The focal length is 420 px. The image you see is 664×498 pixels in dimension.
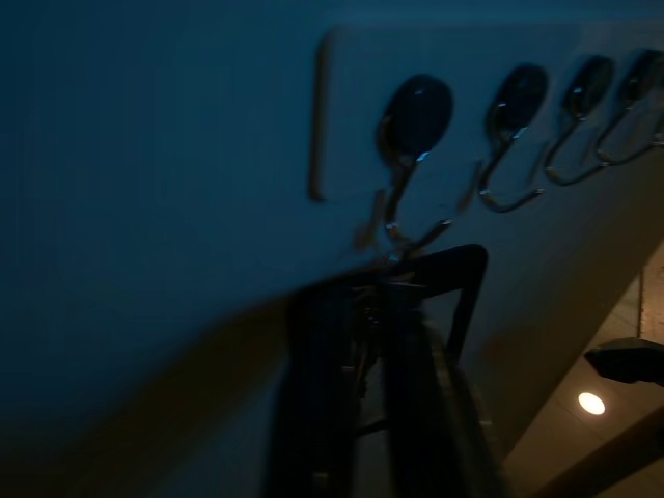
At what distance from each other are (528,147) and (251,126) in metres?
0.11

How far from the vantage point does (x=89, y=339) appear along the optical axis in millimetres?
90

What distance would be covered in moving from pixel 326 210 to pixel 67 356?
0.07 metres

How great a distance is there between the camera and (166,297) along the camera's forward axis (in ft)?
0.31

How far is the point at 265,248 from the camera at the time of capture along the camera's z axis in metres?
0.10

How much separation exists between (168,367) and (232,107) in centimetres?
6.7

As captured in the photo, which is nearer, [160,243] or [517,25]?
[160,243]

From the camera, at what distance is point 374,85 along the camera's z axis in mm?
93

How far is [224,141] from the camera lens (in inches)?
3.23

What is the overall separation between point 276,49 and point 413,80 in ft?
0.12

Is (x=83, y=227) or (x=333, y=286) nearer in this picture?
(x=83, y=227)

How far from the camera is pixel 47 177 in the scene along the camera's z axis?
6.8 cm

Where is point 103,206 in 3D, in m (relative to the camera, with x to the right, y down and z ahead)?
(-0.042, -0.008, 0.076)

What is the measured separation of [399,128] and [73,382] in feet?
0.31

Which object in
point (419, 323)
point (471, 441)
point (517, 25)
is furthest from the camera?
point (517, 25)

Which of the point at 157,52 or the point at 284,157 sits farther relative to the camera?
the point at 284,157

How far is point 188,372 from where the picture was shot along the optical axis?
0.363 ft

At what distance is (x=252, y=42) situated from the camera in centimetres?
7.5

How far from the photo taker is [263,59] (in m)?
0.08

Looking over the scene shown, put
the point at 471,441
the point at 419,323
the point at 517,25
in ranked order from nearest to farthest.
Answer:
the point at 471,441
the point at 419,323
the point at 517,25

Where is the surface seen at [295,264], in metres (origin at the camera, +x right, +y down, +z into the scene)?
(-0.010, 0.004, 0.111)

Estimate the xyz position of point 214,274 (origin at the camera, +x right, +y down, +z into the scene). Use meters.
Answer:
(-0.028, 0.006, 0.098)

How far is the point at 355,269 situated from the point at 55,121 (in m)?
0.08
